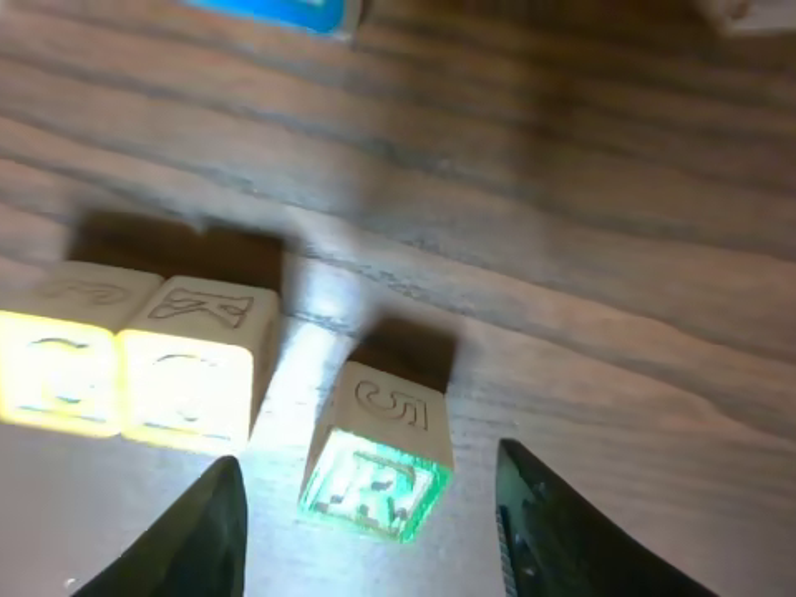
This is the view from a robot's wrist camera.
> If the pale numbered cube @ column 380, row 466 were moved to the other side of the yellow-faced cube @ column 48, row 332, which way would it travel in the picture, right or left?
Left.
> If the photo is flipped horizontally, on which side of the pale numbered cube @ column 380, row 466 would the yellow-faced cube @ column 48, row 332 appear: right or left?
Right.
